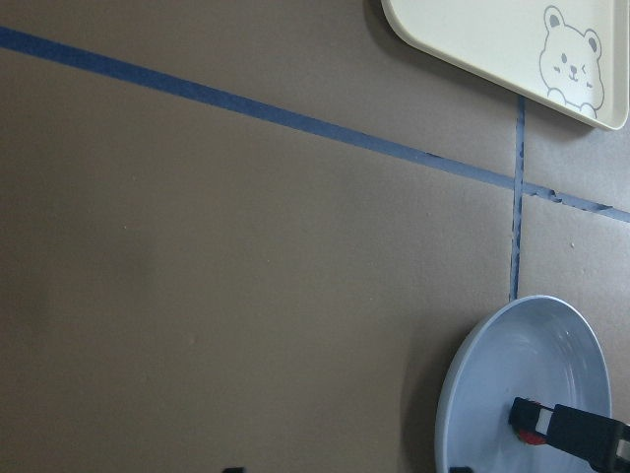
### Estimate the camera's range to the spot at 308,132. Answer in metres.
About 0.283 metres

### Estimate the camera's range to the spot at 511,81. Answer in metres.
About 0.368 metres

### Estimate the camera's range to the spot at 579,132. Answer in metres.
About 0.429 metres

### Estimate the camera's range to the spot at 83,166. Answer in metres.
About 0.220 metres

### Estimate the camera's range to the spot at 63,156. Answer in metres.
About 0.216 metres

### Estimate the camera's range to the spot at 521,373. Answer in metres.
About 0.365 metres

